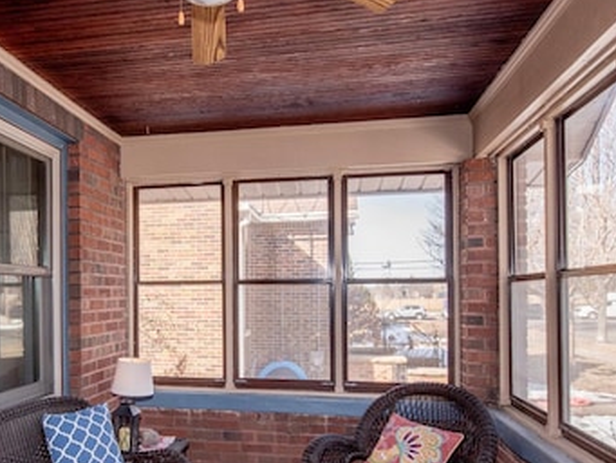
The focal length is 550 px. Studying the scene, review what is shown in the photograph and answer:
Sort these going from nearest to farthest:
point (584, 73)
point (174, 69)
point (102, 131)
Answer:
point (584, 73) → point (174, 69) → point (102, 131)

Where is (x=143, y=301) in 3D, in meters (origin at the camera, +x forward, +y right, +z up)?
(4.12, -1.27, -0.54)

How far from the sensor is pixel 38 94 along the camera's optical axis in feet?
9.71

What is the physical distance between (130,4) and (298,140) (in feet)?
6.12

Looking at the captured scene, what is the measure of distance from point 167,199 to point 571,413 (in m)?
3.00

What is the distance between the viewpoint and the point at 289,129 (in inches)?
157

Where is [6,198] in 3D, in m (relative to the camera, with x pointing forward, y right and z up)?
(2.86, -1.62, 0.18)

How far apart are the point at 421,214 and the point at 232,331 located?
62.4 inches

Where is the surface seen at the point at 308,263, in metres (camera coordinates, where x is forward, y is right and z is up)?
(4.03, -0.01, -0.24)

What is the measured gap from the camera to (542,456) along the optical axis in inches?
98.7

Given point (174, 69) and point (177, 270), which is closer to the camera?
point (174, 69)

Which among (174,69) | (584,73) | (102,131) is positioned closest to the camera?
(584,73)

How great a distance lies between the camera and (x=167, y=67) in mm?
2904

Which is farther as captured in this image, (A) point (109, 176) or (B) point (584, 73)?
(A) point (109, 176)

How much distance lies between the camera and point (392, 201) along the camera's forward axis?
4015 mm

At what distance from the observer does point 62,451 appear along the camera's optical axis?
2.38 meters

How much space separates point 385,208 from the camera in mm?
4014

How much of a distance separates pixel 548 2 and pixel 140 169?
2.76 meters

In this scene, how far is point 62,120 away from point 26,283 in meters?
0.98

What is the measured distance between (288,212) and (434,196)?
1026 millimetres

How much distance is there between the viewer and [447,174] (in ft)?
13.1

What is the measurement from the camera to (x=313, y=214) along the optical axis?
4.07m

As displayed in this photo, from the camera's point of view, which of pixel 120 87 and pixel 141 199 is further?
pixel 141 199
